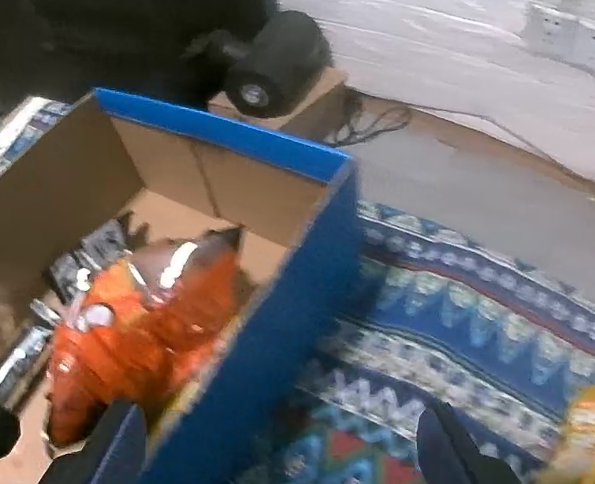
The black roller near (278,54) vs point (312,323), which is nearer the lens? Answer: point (312,323)
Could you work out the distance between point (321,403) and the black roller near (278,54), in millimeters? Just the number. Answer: 707
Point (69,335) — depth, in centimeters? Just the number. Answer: 23.8
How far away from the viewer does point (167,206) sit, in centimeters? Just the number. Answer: 40.2
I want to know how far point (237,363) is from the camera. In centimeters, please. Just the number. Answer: 20.4
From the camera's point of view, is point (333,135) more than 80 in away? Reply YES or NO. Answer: NO
